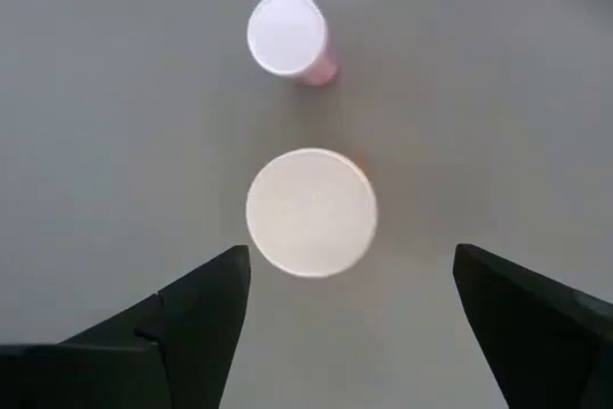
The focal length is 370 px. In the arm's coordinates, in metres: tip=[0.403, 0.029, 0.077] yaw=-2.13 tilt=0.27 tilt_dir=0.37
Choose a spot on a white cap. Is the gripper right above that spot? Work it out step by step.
White cap: pixel (311, 198)
Going straight down, the gripper lands at: (367, 250)
Error right in the image ≈ -0.020 m
Error up in the image ≈ 0.017 m
Image right, in the arm's axes = (cos(yaw), sin(yaw)) = (cos(-2.13), sin(-2.13)) = (-0.531, -0.848)
Image up, in the arm's axes = (-sin(yaw), cos(yaw)) = (0.848, -0.531)
Move = error right × image right + error up × image up = -0.020 × (-0.531, -0.848) + 0.017 × (0.848, -0.531) = (0.025, 0.008) m
Goal = tip + move = (0.403, 0.029) + (0.025, 0.008) = (0.428, 0.037) m
Length of the move = √(0.025² + 0.008²) = 0.026 m
Lined up (within 0.02 m)? 0.026 ≥ 0.02, so no
